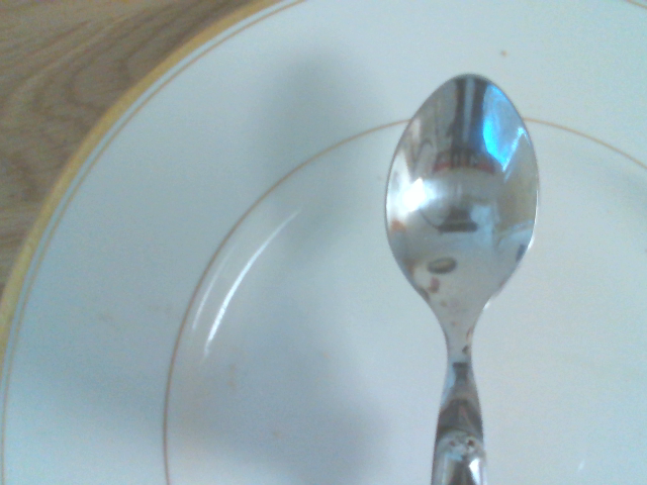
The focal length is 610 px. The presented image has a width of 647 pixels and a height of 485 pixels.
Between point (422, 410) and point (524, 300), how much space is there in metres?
0.043

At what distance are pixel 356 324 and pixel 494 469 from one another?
2.21 inches

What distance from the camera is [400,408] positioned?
170 mm

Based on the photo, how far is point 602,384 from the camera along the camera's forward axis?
6.93 inches

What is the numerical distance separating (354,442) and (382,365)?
0.022 metres

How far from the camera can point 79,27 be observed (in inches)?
7.21

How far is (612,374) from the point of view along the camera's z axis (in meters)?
0.176

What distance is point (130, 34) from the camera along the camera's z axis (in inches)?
7.22

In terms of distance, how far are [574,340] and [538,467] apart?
0.037 meters

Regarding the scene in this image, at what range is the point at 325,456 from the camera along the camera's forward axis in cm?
16.8

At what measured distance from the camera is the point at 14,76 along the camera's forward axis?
0.181 m

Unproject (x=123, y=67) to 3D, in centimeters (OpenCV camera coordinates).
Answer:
(-5.9, -5.0, 18.2)

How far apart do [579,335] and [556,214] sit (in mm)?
35

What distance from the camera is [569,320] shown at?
7.00 inches

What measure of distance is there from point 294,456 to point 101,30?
0.135m

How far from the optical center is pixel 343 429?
0.169 meters

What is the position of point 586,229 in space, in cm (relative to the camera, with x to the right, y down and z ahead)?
(7.6, -0.2, 18.0)

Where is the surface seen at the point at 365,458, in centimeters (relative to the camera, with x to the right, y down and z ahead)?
(1.1, 6.0, 16.8)
